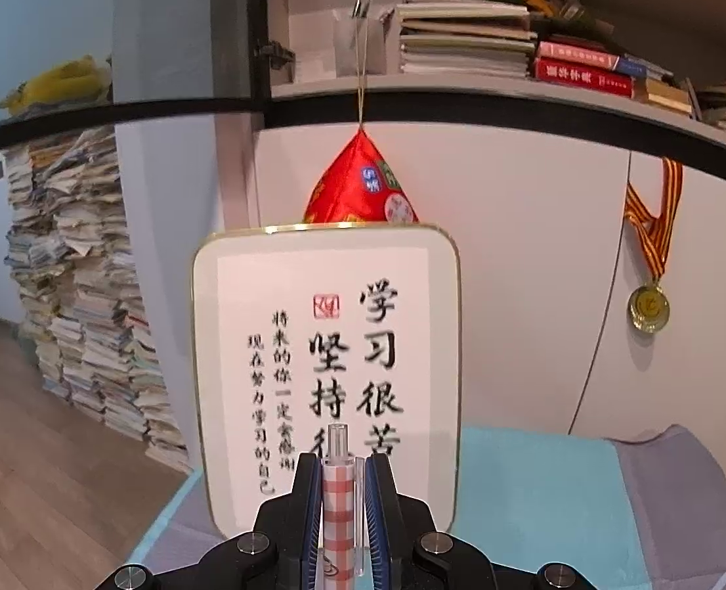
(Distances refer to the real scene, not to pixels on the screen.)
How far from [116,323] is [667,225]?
44.87 inches

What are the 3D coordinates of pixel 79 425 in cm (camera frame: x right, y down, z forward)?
(-99.0, 41.5, 109.9)

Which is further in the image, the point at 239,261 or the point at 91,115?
the point at 91,115

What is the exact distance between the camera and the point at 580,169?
1.435 ft

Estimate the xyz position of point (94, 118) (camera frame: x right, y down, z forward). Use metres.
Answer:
(-0.256, -0.187, 0.308)

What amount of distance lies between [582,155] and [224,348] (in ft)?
1.50

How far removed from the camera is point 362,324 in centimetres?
27.8

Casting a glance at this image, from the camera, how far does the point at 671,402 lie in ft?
1.57

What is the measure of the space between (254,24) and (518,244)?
49.5 cm

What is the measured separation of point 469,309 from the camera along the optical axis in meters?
0.55

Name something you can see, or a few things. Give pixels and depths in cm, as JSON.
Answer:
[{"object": "checked pen", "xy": [336, 569], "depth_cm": 10.0}]

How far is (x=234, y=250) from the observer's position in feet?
0.91

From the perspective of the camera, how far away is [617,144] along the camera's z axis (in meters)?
0.42

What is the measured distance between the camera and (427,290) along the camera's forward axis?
0.28 m

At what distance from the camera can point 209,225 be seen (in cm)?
57.0

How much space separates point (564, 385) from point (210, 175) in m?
0.60

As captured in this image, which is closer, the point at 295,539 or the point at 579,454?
the point at 295,539

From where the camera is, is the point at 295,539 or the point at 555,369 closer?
the point at 295,539
